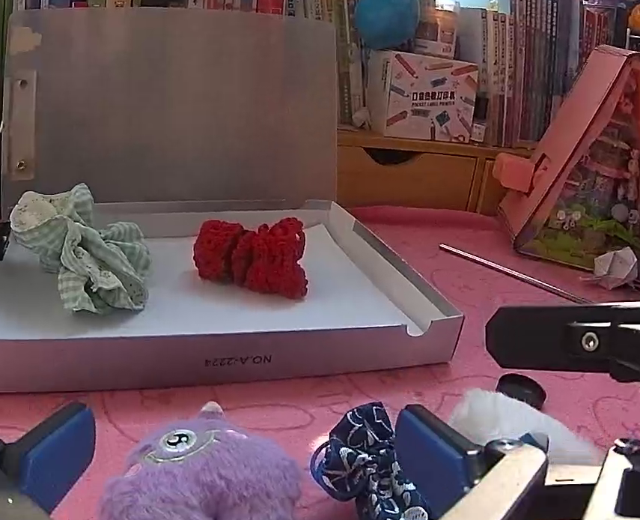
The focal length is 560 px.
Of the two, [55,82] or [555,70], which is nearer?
[55,82]

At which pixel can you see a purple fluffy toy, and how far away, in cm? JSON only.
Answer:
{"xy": [203, 501], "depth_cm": 18.6}

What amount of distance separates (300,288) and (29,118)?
0.279m

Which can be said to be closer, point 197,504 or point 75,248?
point 197,504

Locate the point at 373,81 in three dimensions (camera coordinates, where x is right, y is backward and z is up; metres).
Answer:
(0.064, -0.613, 0.202)

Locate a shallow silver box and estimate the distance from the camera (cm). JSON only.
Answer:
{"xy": [210, 363], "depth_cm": 28.7}

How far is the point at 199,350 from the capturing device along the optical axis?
0.282m

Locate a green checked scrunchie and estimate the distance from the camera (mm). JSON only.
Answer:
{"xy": [87, 261], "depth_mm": 334}

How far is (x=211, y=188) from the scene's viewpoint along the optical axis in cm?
50.5

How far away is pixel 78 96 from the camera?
44.7cm

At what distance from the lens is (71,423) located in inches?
4.58

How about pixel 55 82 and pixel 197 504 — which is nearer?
pixel 197 504

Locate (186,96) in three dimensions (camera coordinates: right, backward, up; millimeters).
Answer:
(-119, -486, 150)

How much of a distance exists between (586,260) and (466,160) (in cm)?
18.1

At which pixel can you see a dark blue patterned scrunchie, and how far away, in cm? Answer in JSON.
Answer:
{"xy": [364, 475], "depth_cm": 20.2}

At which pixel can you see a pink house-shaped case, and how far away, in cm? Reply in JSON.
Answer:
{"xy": [599, 171], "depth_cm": 54.3}

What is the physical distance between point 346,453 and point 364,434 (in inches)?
0.76

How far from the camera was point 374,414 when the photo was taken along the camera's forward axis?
229 millimetres

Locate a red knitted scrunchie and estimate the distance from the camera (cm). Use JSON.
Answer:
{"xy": [251, 258], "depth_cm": 39.3}

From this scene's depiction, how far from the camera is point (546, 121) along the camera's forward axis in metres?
0.721

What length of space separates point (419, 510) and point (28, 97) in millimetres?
443

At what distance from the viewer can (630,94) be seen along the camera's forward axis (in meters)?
0.500

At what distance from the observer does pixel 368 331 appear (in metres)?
0.316
